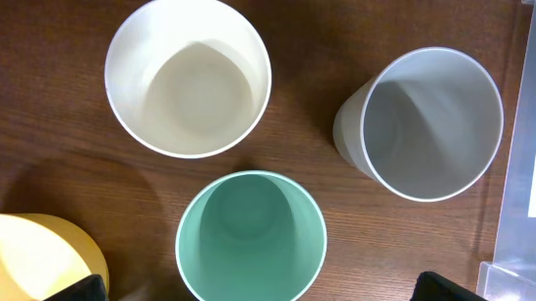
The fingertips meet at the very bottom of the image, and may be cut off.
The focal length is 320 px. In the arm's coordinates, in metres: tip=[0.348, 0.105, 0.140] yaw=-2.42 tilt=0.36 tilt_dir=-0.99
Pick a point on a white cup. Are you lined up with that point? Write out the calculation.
White cup: pixel (188, 77)
Where the gripper would land: (252, 203)
Offset right in the picture ≈ -0.046 m
Offset up in the picture ≈ 0.091 m
Picture right, in the arm's axes = (cos(yaw), sin(yaw)) = (cos(-2.42), sin(-2.42)) = (-0.751, -0.661)
Picture up, in the arm's axes = (-sin(yaw), cos(yaw)) = (0.661, -0.751)
Move = offset right · picture right + offset up · picture up = -0.046 · (-0.751, -0.661) + 0.091 · (0.661, -0.751) = (0.095, -0.038) m
Goal = tip + move = (0.348, 0.105) + (0.095, -0.038) = (0.443, 0.067) m
Distance to move = √(0.095² + (-0.038)²) = 0.102 m
Lined up (within 0.02 m)? 0.102 ≥ 0.02, so no
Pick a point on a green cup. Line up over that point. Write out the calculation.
Green cup: pixel (251, 236)
Where the gripper would land: (252, 203)
Offset right in the picture ≈ -0.001 m
Offset up in the picture ≈ -0.026 m
Picture right, in the arm's axes = (cos(yaw), sin(yaw)) = (cos(-2.42), sin(-2.42)) = (-0.751, -0.661)
Picture up, in the arm's axes = (-sin(yaw), cos(yaw)) = (0.661, -0.751)
Move = offset right · picture right + offset up · picture up = -0.001 · (-0.751, -0.661) + (-0.026) · (0.661, -0.751) = (-0.016, 0.020) m
Goal = tip + move = (0.348, 0.105) + (-0.016, 0.020) = (0.332, 0.125) m
Distance to move = √((-0.016)² + 0.020²) = 0.026 m
Lined up before moving (within 0.02 m)? 0.026 ≥ 0.02, so no
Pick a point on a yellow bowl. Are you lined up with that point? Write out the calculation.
Yellow bowl: pixel (22, 255)
Where the gripper would land: (252, 203)
Offset right in the picture ≈ -0.172 m
Offset up in the picture ≈ -0.039 m
Picture right, in the arm's axes = (cos(yaw), sin(yaw)) = (cos(-2.42), sin(-2.42)) = (-0.751, -0.661)
Picture up, in the arm's axes = (-sin(yaw), cos(yaw)) = (0.661, -0.751)
Move = offset right · picture right + offset up · picture up = -0.172 · (-0.751, -0.661) + (-0.039) · (0.661, -0.751) = (0.103, 0.143) m
Goal = tip + move = (0.348, 0.105) + (0.103, 0.143) = (0.451, 0.248) m
Distance to move = √(0.103² + 0.143²) = 0.176 m
Lined up (within 0.02 m)? 0.176 ≥ 0.02, so no
